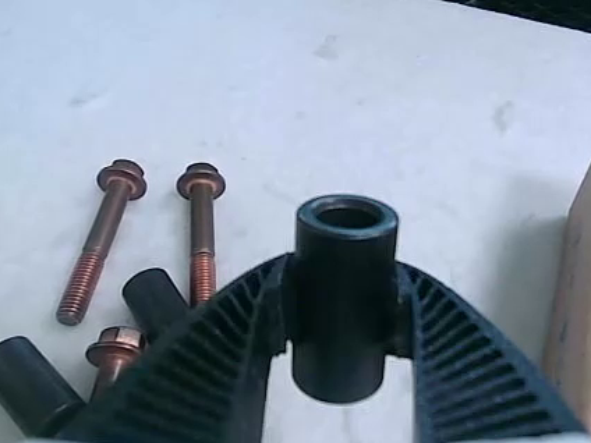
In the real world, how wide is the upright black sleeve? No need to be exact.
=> 22 millimeters.
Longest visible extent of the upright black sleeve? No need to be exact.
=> 42 millimeters.
